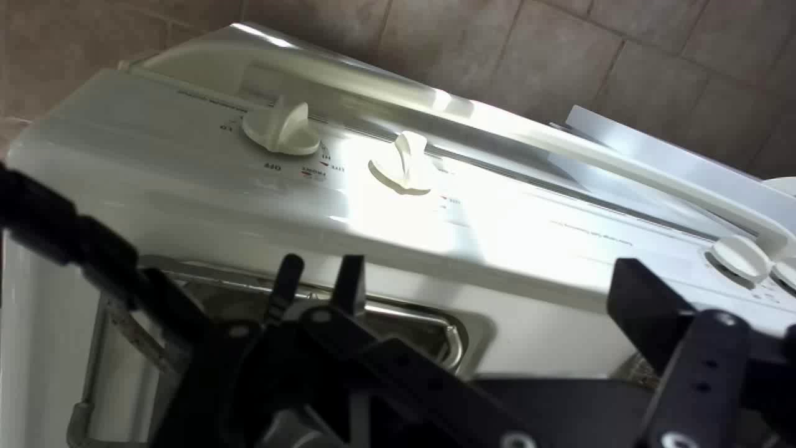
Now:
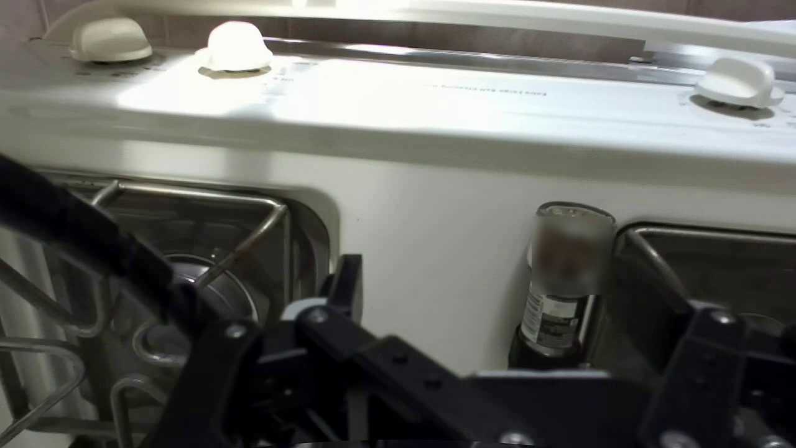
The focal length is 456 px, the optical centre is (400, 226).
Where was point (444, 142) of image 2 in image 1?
[595, 295]
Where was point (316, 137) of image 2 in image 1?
[506, 279]
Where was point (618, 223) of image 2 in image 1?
hidden
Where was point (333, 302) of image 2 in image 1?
on the gripper
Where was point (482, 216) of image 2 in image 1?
[595, 347]
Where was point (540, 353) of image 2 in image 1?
out of view
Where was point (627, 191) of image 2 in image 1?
hidden
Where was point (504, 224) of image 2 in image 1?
[606, 353]
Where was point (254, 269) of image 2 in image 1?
hidden
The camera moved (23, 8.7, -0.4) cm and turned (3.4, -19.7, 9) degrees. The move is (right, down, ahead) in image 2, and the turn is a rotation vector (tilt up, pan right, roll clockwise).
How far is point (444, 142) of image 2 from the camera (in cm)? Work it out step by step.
In image 1: (595, 295)
Lens distortion: small
Corrected for the turn = (595, 295) rotated by (-3.4, 19.7, -9) degrees = (841, 290)
Disparity in x = 841 − 444 = 397 px
Pixels from centre = 841 − 400 = 441 px
Depth = (focal length × move right − pixels from centre × move ahead) / disparity = (456 × 23 − 441 × (-0.4)) / 397 = (10488 − (-176.4)) / 397 = 10664.4 / 397 = 26.9 cm
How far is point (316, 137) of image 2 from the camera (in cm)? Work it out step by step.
In image 1: (506, 279)
Lens distortion: small
Corrected for the turn = (506, 279) rotated by (-3.4, 19.7, -9) degrees = (706, 284)
Disparity in x = 706 − 316 = 390 px
Pixels from centre = 706 − 400 = 306 px
Depth = (focal length × move right − pixels from centre × move ahead) / disparity = (456 × 23 − 306 × (-0.4)) / 390 = (10488 − (-122.4)) / 390 = 10610.4 / 390 = 27.2 cm
